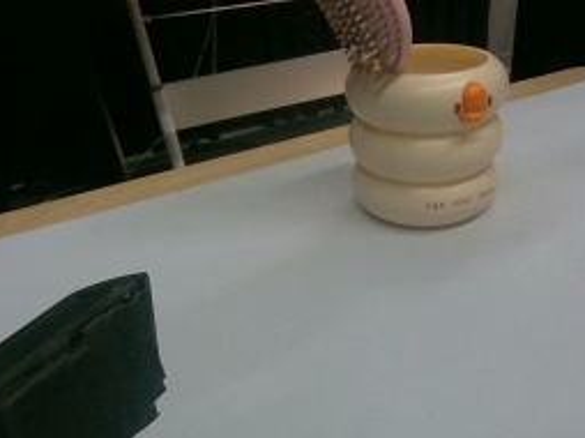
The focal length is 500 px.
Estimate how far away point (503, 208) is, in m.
0.353
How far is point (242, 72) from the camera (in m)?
1.619
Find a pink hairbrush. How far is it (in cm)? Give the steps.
Pixel: (376, 51)
Edges: (337, 35), (411, 35)
Size in the image = 411 - 337 = 74 px
True size ~ 4.2 cm
Distance = focal length * true size / size in the image = 500 * 4.2 / 74 = 28.4 cm
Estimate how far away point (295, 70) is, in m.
1.698
